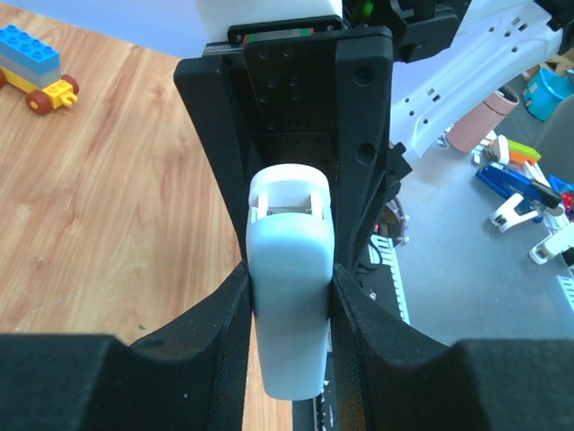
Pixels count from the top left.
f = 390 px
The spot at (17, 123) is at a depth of 46.7 cm.
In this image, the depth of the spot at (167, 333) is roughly 8.0 cm.
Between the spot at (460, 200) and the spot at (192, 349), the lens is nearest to the spot at (192, 349).
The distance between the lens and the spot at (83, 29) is 61.0 cm.
